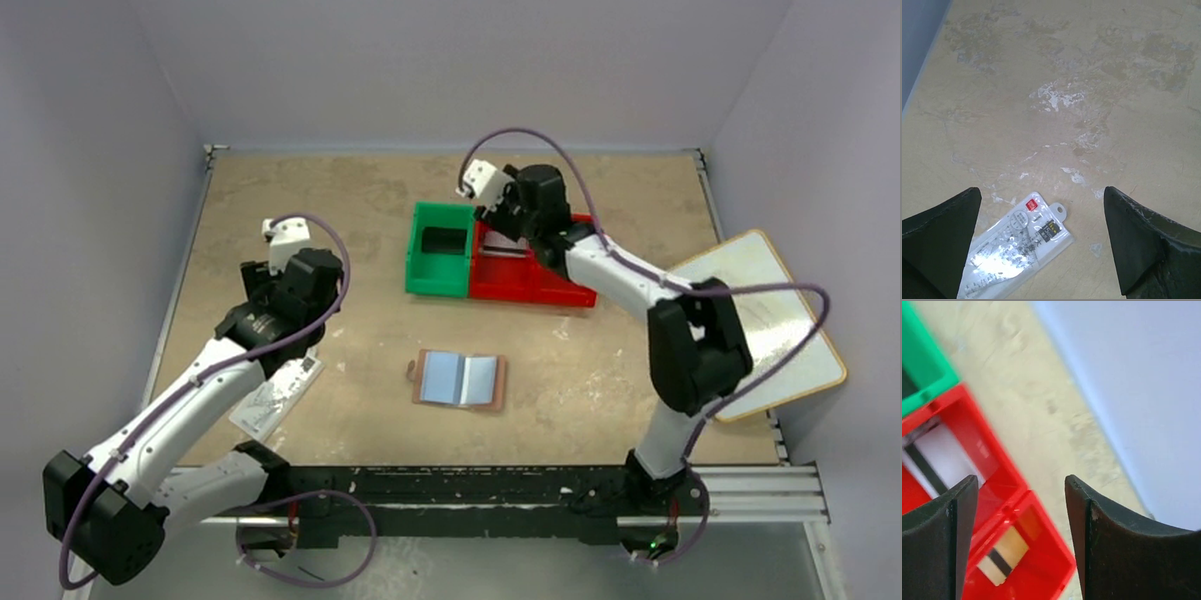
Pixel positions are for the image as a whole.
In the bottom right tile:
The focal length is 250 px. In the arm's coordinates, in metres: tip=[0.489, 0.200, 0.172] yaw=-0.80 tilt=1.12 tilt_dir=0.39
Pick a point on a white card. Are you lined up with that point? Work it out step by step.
White card: pixel (941, 460)
Where the gripper would land, going straight down: (941, 479)
Error right in the image ≈ -0.001 m
Error up in the image ≈ 0.020 m
Image right, in the arm's axes = (cos(yaw), sin(yaw)) = (cos(-0.80), sin(-0.80)) = (0.697, -0.717)
Image up, in the arm's axes = (-sin(yaw), cos(yaw)) = (0.717, 0.697)
Move = error right × image right + error up × image up = -0.001 × (0.697, -0.717) + 0.020 × (0.717, 0.697) = (0.014, 0.015) m
Target = tip + move = (0.489, 0.200) + (0.014, 0.015) = (0.503, 0.215) m
Distance to move = √(0.014² + 0.015²) = 0.021 m
Lined up (within 0.02 m)? 0.021 ≥ 0.02, so no
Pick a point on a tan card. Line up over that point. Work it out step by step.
Tan card: pixel (1005, 552)
Where the gripper would land, going straight down: (941, 479)
Error right in the image ≈ 0.086 m
Error up in the image ≈ -0.093 m
Image right, in the arm's axes = (cos(yaw), sin(yaw)) = (cos(-0.80), sin(-0.80)) = (0.697, -0.717)
Image up, in the arm's axes = (-sin(yaw), cos(yaw)) = (0.717, 0.697)
Move = error right × image right + error up × image up = 0.086 × (0.697, -0.717) + (-0.093) × (0.717, 0.697) = (-0.007, -0.126) m
Target = tip + move = (0.489, 0.200) + (-0.007, -0.126) = (0.482, 0.074) m
Distance to move = √((-0.007)² + (-0.126)²) = 0.126 m
Lined up to begin with (within 0.02 m)? 0.126 ≥ 0.02, so no
